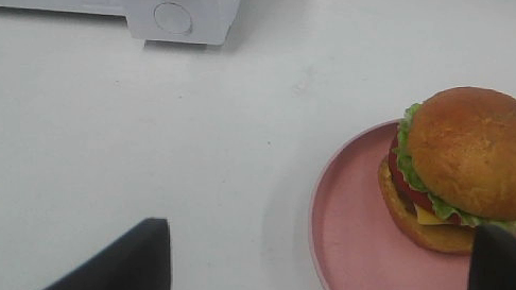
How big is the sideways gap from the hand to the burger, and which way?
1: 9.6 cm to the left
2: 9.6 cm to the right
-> 2
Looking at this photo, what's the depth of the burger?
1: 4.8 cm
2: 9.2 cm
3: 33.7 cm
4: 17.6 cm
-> 3
